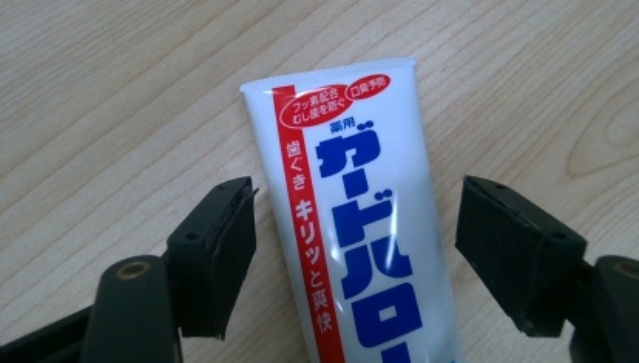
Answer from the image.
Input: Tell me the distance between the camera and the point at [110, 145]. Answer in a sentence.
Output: From the lens, the point at [110, 145] is about 121 millimeters away.
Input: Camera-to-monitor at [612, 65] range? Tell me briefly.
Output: This photo doesn't show any monitor.
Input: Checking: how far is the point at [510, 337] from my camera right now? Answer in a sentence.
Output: The point at [510, 337] has a depth from the camera of 115 millimeters.
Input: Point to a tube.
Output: [357, 187]
